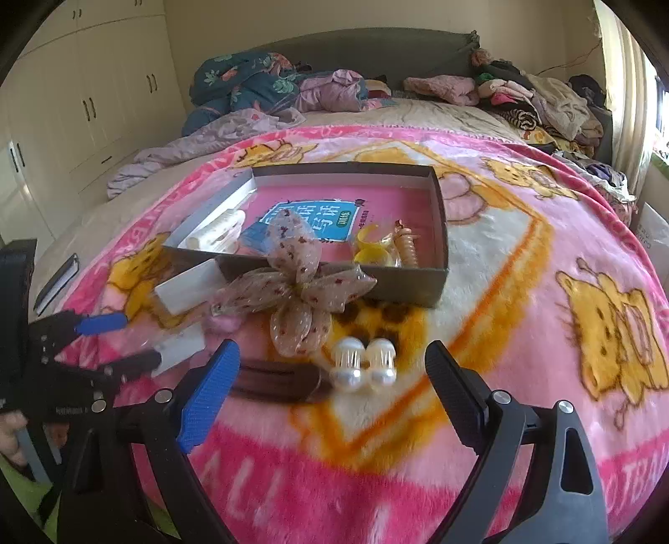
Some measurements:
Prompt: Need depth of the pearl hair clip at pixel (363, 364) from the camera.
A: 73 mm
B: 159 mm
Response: B

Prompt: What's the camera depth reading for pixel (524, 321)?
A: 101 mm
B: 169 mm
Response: B

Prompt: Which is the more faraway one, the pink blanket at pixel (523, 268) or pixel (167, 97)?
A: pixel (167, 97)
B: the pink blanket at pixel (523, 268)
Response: A

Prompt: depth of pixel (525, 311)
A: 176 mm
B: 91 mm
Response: A

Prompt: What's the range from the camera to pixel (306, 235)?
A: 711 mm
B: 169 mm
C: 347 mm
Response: B

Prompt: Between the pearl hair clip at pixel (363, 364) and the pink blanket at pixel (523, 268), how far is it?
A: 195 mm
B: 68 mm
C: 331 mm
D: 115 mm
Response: A

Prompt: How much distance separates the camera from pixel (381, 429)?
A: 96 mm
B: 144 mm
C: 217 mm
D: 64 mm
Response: B

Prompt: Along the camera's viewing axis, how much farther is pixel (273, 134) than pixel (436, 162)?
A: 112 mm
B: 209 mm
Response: B

